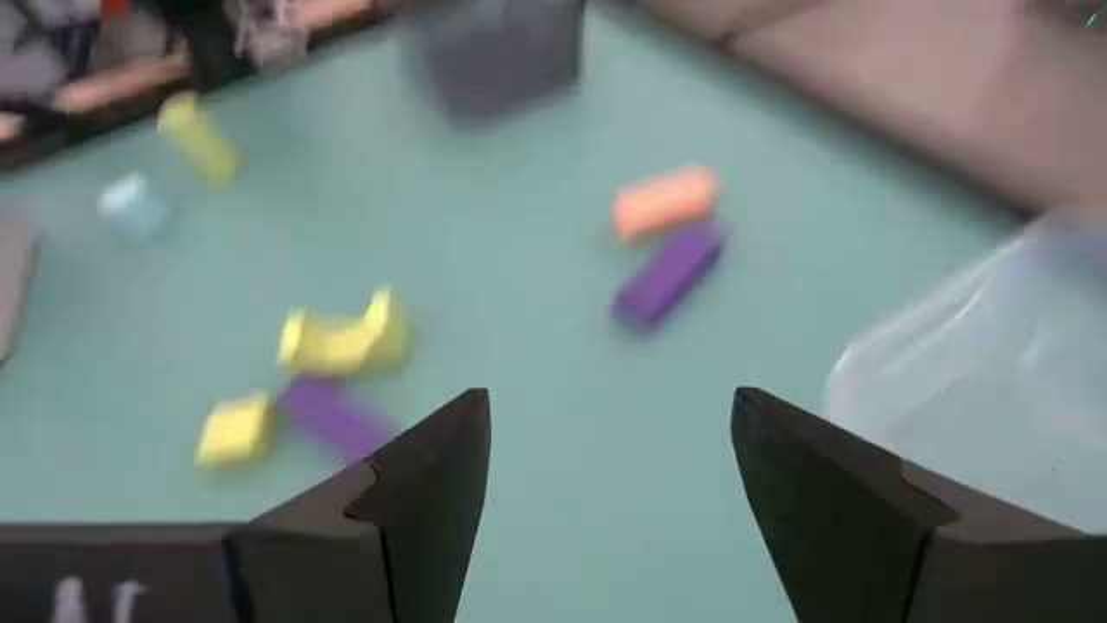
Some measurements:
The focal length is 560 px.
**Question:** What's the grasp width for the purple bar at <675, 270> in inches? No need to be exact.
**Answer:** 1 inch.

